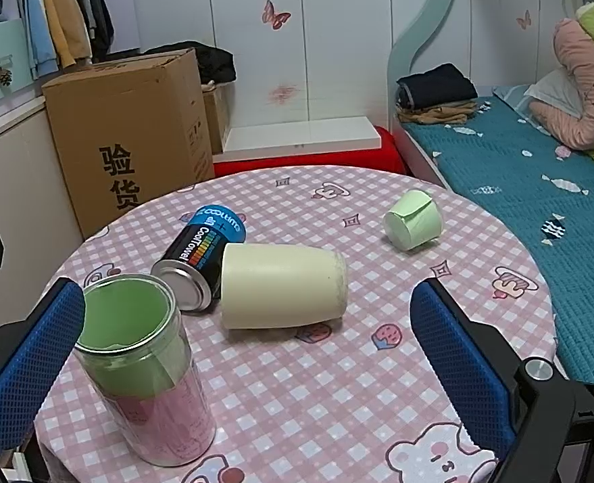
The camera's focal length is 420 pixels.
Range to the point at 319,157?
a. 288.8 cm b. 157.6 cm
b.
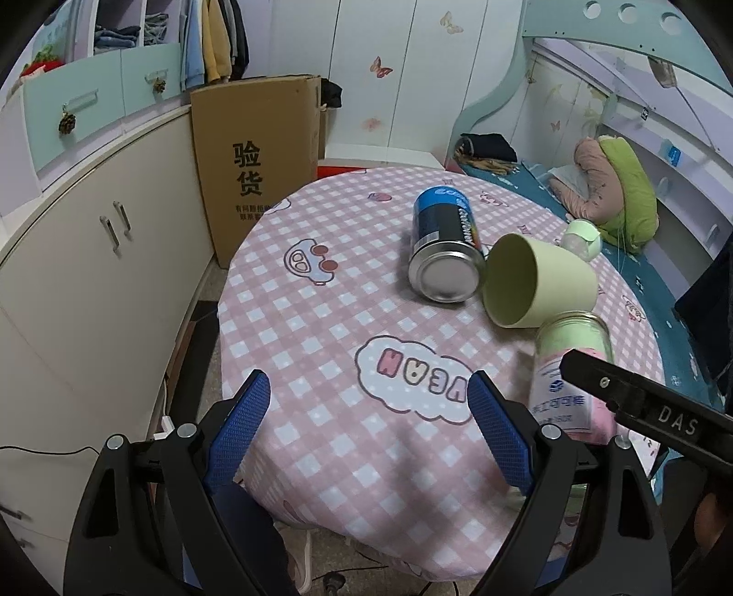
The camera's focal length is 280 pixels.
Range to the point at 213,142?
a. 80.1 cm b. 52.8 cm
a.
